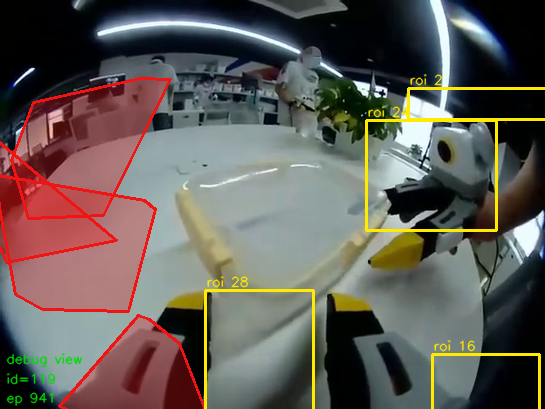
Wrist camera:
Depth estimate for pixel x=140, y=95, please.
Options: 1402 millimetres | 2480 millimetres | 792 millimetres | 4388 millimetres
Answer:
1402 millimetres
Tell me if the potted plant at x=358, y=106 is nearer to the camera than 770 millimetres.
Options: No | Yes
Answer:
Yes
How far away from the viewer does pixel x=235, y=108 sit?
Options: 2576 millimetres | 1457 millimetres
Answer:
2576 millimetres
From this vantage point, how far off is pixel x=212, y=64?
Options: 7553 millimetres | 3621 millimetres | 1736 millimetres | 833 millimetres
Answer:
3621 millimetres
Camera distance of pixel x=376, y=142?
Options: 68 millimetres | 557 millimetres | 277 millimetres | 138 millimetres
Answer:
557 millimetres
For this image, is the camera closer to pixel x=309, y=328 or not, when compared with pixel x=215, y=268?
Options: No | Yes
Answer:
No
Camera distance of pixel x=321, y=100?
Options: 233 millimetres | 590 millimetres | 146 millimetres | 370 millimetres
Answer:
590 millimetres
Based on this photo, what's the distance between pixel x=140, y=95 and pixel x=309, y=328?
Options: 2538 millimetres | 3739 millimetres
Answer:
2538 millimetres
